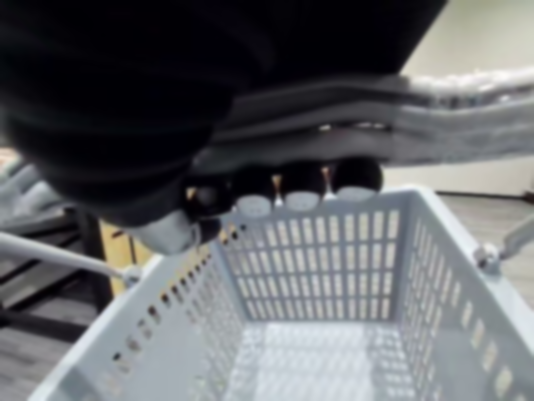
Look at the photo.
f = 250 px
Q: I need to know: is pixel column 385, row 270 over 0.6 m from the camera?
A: no
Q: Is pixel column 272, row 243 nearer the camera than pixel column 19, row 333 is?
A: yes
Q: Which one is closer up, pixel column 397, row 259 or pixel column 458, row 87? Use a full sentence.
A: For pixel column 397, row 259 versus pixel column 458, row 87, closer to the camera is pixel column 458, row 87.
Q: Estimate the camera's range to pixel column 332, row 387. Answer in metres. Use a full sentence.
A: The distance between the camera and pixel column 332, row 387 comes out to 0.31 m.
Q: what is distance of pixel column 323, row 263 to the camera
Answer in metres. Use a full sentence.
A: Pixel column 323, row 263 has a depth from the camera of 0.34 m.
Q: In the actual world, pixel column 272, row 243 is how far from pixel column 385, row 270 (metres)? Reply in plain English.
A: Straight-line distance, pixel column 272, row 243 to pixel column 385, row 270: 0.14 m.
